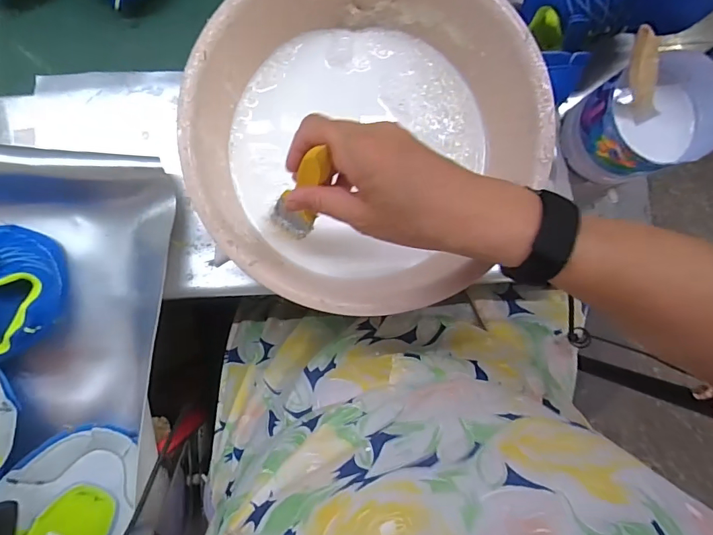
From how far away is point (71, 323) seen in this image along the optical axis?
45.1 centimetres

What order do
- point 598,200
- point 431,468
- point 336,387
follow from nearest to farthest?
point 431,468, point 336,387, point 598,200

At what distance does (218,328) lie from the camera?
0.604m

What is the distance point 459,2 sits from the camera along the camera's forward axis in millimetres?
398

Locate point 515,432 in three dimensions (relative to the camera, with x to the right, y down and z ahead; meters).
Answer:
(0.095, 0.100, 0.276)

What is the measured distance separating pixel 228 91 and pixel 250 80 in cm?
3.3

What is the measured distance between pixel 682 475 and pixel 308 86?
1464 millimetres

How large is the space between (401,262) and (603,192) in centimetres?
25.7

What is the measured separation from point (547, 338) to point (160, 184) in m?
0.457

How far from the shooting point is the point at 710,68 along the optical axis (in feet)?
1.454

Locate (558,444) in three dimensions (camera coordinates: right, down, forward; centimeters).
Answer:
(11.2, 9.9, 25.8)

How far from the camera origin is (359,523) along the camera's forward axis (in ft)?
0.719

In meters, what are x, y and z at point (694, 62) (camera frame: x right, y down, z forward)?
(0.324, -0.198, 0.457)

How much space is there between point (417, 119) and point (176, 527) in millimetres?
491

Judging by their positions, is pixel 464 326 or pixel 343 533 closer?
pixel 343 533

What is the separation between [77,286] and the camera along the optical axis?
0.452 metres

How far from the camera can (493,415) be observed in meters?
0.310

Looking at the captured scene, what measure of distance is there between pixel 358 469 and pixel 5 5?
638mm

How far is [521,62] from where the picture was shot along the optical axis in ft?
1.281

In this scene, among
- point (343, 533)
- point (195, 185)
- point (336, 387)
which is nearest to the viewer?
point (343, 533)

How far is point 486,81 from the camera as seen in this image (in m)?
0.431

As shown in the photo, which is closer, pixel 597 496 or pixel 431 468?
pixel 597 496

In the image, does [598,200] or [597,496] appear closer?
[597,496]
